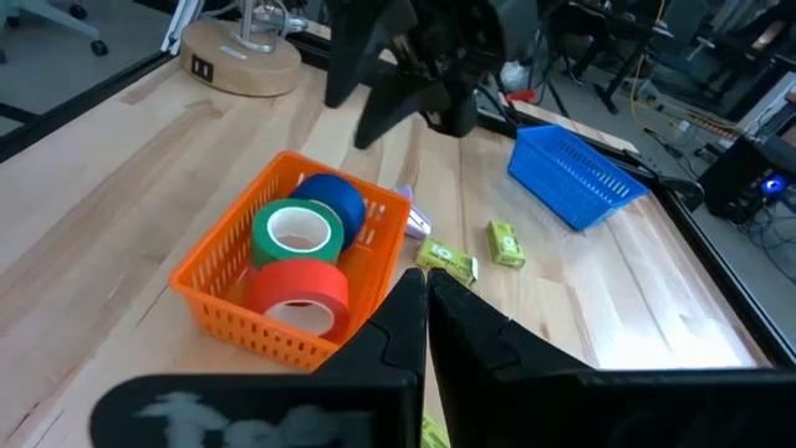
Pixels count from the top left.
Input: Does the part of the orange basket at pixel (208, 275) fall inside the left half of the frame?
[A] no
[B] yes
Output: B
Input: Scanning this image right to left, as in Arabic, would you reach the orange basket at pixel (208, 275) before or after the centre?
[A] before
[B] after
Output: B
